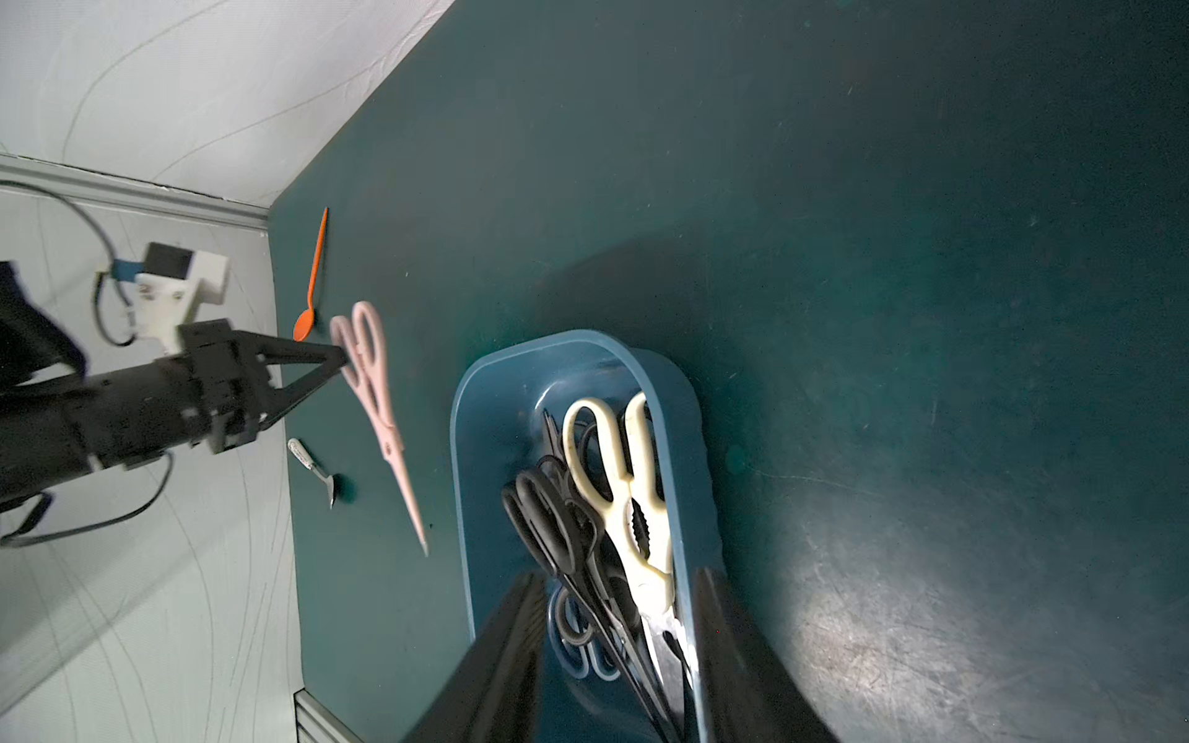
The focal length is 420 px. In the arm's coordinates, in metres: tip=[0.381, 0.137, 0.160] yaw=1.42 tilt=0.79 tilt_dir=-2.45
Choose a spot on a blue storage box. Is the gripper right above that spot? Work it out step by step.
Blue storage box: pixel (539, 375)
Spot straight below the gripper: (780, 479)
Offset right in the picture: about -0.153 m
Offset up in the picture: about 0.051 m
Picture right, in the arm's axes = (cos(yaw), sin(yaw)) = (cos(1.42), sin(1.42)) = (0.150, 0.989)
Picture up, in the arm's axes = (-sin(yaw), cos(yaw)) = (-0.989, 0.150)
Move = offset right * picture right + offset up * picture up = -0.153 * (0.150, 0.989) + 0.051 * (-0.989, 0.150) = (-0.073, -0.144) m
New position = tip + move = (0.381, 0.137) + (-0.073, -0.144) = (0.308, -0.007) m
Distance to move = sqrt((-0.073)^2 + (-0.144)^2) = 0.161 m
Lined up (within 0.02 m)? 0.161 >= 0.02, so no
